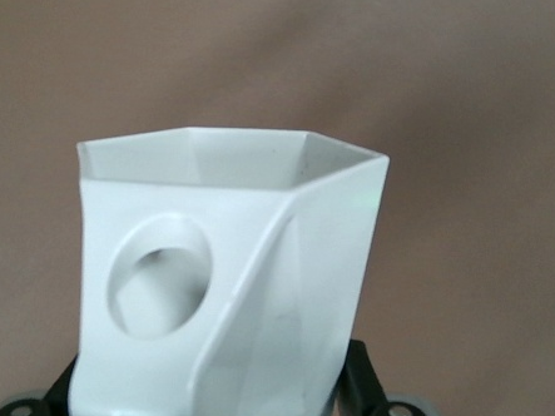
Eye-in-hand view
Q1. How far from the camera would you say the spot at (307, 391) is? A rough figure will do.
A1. 5in

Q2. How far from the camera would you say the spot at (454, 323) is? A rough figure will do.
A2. 23in

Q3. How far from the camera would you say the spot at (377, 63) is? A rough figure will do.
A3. 22in

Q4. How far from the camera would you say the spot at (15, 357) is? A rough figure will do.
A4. 20in

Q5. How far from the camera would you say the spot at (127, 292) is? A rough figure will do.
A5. 4in

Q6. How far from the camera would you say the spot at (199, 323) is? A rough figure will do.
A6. 4in

